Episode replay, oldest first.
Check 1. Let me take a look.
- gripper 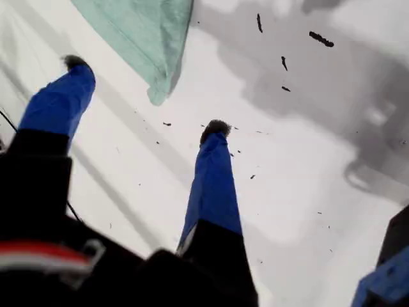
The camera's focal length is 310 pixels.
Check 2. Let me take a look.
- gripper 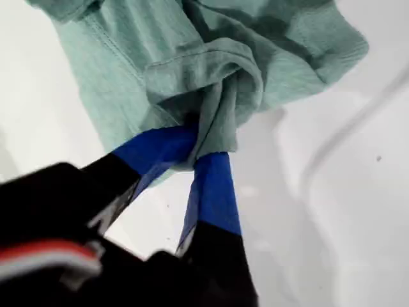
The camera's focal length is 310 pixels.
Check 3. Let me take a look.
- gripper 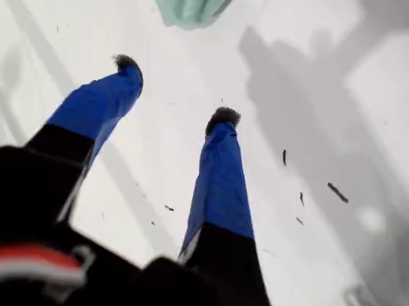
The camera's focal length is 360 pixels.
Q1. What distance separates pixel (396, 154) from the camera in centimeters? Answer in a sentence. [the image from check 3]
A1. The estimated depth of pixel (396, 154) from the camera is 19.6 cm.

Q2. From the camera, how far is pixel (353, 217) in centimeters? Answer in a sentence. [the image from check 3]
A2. The distance between the camera and pixel (353, 217) comes out to 22.0 cm.

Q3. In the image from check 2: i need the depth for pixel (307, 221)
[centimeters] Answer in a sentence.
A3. Along the camera's viewing axis, pixel (307, 221) is 19.0 cm out.

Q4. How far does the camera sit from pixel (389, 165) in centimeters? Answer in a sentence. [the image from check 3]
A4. The range from the camera to pixel (389, 165) is 20.0 cm.

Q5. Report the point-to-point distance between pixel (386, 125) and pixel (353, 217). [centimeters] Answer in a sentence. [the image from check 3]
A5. The segment joining pixel (386, 125) and pixel (353, 217) has a length of 6.0 cm.

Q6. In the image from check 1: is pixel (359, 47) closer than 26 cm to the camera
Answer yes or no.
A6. yes

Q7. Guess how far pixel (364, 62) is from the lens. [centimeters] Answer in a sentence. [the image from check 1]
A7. Pixel (364, 62) is at a depth of 14.9 cm.

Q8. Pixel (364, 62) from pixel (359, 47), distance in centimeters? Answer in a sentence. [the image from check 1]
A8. The vector from pixel (364, 62) to pixel (359, 47) has a length of 0.7 cm.

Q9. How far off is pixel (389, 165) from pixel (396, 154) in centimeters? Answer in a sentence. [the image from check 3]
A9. Pixel (396, 154) and pixel (389, 165) sit about 0.7 cm from each other.

